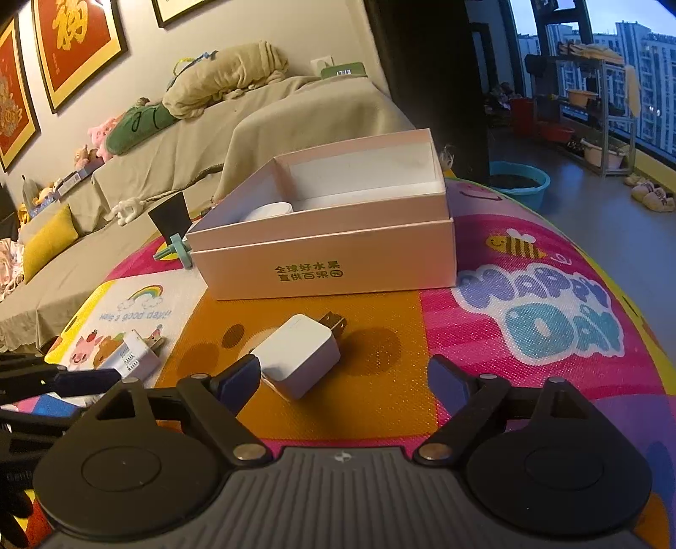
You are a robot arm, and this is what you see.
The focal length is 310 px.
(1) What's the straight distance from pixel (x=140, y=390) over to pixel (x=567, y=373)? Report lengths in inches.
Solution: 7.4 inches
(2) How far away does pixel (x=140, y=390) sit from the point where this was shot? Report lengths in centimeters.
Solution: 7.3 centimeters
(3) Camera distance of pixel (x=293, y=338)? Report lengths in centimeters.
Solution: 17.5 centimeters
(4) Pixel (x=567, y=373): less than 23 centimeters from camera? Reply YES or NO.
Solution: YES
